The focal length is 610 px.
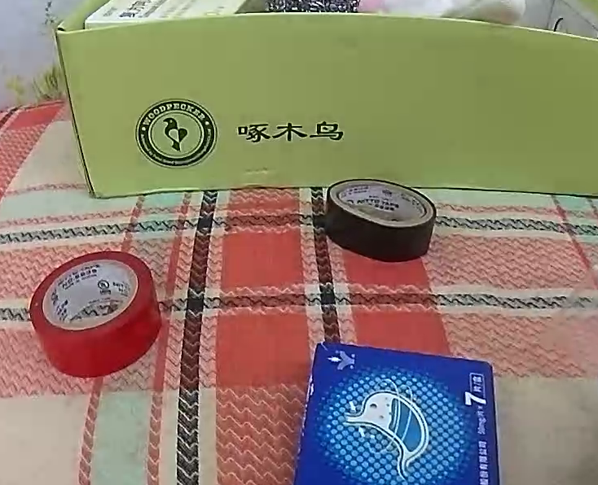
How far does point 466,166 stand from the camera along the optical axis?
11.11 inches

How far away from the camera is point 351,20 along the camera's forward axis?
0.771ft

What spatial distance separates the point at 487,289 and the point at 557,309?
0.101 ft

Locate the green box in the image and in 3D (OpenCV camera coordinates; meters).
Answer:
[365, 112], at (0.028, -0.058, 0.264)

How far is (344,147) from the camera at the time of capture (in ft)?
0.903

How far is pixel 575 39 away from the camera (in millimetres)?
236

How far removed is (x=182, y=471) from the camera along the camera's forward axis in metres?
0.170

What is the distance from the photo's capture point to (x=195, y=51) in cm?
24.2

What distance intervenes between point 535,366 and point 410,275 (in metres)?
0.064

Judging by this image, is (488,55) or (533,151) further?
(533,151)

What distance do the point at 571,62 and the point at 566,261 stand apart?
0.302 ft

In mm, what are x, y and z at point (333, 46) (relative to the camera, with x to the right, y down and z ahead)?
(12, -82, 242)

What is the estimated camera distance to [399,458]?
0.143m

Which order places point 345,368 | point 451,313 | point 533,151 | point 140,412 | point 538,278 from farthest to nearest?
1. point 533,151
2. point 538,278
3. point 451,313
4. point 140,412
5. point 345,368

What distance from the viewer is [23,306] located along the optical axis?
22.8 cm

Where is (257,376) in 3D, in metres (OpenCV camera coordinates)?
(-0.014, 0.044, 0.200)

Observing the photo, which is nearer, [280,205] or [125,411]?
[125,411]

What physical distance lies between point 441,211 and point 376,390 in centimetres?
13.8
